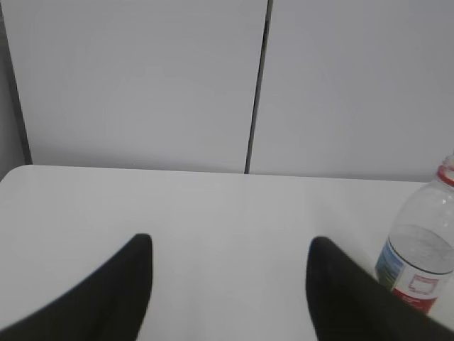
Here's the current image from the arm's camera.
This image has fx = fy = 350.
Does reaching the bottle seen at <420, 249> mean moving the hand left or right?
Right!
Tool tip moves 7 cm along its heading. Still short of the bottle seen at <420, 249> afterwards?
Yes
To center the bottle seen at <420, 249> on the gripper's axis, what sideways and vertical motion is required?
16.9 cm right and 11.5 cm down
